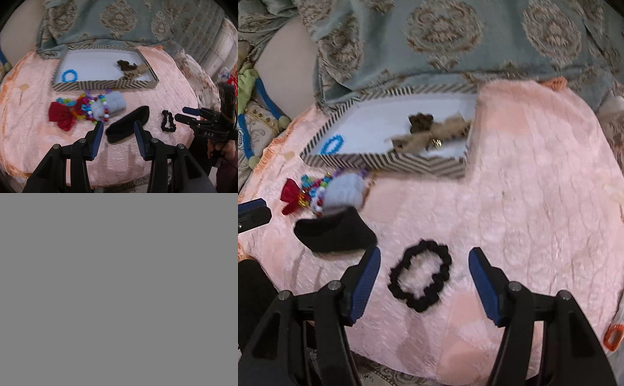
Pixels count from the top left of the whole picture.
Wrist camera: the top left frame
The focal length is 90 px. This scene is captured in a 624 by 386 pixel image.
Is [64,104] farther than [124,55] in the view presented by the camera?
No

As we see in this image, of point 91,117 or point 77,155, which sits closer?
point 77,155

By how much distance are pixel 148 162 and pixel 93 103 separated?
19.5 centimetres

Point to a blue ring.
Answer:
(69, 75)

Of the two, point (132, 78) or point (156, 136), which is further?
point (132, 78)

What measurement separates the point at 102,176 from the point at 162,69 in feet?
1.565

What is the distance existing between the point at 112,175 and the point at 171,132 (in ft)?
0.640

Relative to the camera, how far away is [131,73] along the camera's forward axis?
0.919 ft

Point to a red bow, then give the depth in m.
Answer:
[61, 116], 0.174 m

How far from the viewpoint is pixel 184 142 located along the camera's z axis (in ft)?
0.700

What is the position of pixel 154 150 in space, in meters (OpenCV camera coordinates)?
(0.030, 0.043, 0.064)

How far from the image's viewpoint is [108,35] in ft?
1.263

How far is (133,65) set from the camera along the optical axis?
34.1cm

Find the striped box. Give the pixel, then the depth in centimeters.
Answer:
(104,85), 24.3 centimeters

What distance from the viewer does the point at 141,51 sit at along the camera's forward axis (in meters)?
0.446

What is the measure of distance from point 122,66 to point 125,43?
0.213 m

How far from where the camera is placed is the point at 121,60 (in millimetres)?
330

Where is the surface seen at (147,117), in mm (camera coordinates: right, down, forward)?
(63, 40, 192)

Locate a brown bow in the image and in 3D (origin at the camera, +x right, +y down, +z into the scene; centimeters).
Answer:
(130, 69), at (4.1, -10.8, 30.9)

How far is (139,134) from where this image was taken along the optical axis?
3.49 inches

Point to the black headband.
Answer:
[128, 124]

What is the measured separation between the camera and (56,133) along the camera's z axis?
0.167 m
